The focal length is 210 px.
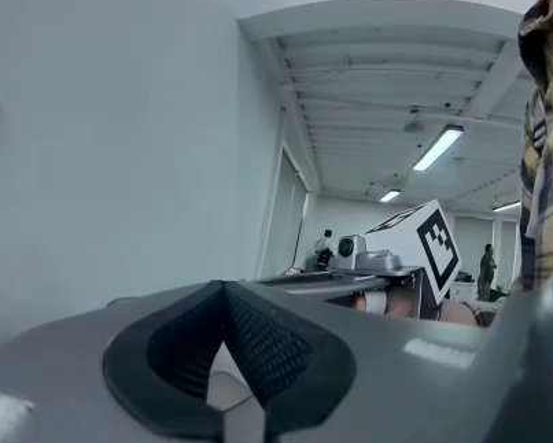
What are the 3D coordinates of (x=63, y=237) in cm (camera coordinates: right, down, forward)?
(-54.8, 7.1, 37.1)

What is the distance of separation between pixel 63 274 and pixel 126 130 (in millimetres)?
481

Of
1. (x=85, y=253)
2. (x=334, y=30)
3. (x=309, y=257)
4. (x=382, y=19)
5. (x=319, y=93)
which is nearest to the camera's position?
(x=85, y=253)

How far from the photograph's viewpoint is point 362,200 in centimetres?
515.3

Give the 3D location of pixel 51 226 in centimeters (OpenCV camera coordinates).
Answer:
(-55.3, 4.2, 33.2)

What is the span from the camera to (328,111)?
227.8 cm

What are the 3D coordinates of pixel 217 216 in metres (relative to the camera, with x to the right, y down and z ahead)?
(-0.331, -0.027, 1.146)

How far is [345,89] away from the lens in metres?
1.86

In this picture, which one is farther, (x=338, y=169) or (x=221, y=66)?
(x=338, y=169)

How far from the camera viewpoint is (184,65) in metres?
0.65

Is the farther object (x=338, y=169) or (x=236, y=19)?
(x=338, y=169)

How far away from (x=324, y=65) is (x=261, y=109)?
74.7 centimetres

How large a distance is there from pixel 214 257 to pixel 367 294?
1.13m

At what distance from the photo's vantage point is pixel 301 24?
950 millimetres

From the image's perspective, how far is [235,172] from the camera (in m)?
1.26

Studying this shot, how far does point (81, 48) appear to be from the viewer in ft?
0.87

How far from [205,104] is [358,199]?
4.84 metres

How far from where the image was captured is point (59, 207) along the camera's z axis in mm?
345

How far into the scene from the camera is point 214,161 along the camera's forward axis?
39.66 inches

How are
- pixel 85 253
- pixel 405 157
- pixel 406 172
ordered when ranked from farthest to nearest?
pixel 406 172 → pixel 405 157 → pixel 85 253

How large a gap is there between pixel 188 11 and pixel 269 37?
682 mm

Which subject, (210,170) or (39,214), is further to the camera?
(210,170)

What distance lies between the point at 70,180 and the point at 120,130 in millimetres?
217
